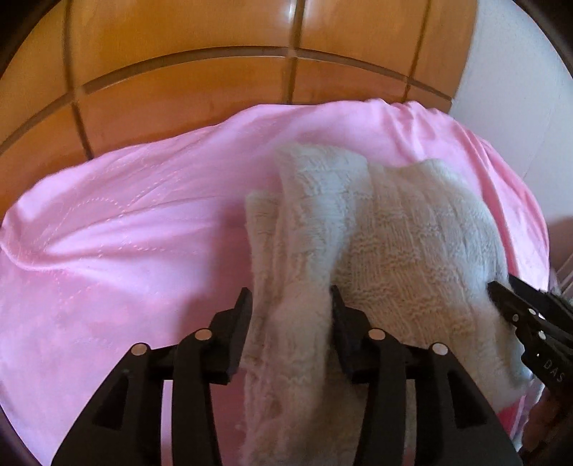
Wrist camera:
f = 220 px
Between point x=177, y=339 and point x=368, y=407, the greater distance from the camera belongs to point x=177, y=339.
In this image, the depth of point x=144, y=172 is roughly 223 mm.
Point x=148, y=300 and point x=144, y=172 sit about 172 mm from each other.
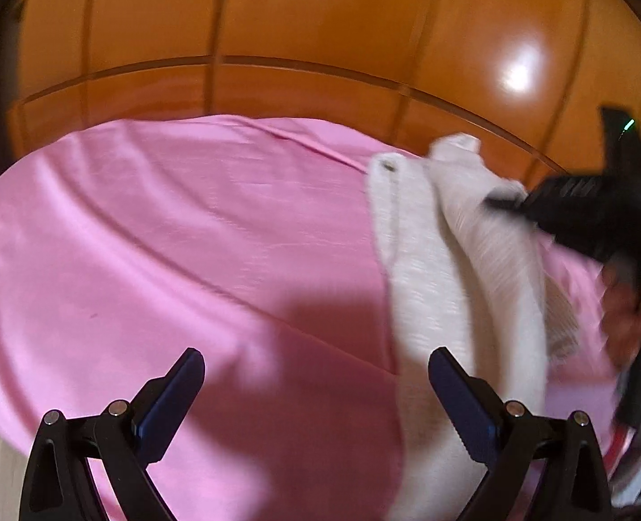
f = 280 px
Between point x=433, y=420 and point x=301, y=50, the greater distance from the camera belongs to point x=301, y=50.
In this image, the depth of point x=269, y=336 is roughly 164 mm.
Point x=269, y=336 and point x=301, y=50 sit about 509 mm from each other.
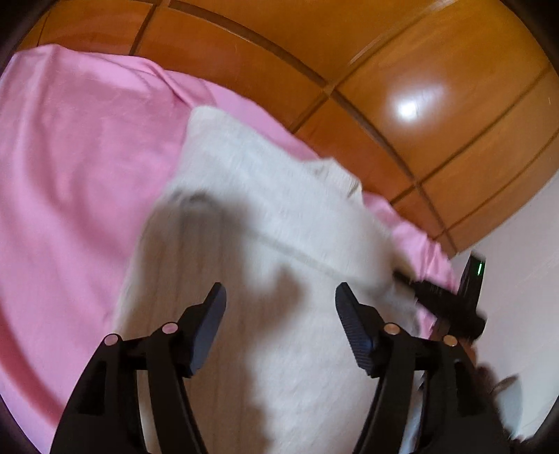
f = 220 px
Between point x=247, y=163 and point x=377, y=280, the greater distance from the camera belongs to point x=377, y=280.
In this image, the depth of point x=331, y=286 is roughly 209 mm.
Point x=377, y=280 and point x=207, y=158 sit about 258 mm from each other.
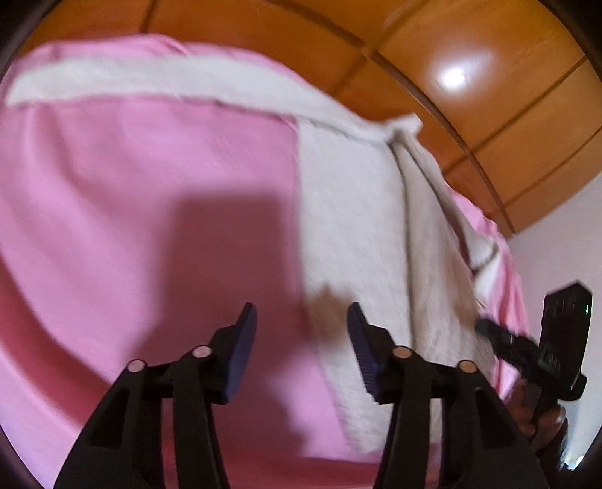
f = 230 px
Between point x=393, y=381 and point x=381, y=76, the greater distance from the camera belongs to point x=381, y=76.
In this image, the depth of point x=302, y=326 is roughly 131 mm.
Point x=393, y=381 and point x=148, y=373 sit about 87 mm from each other.
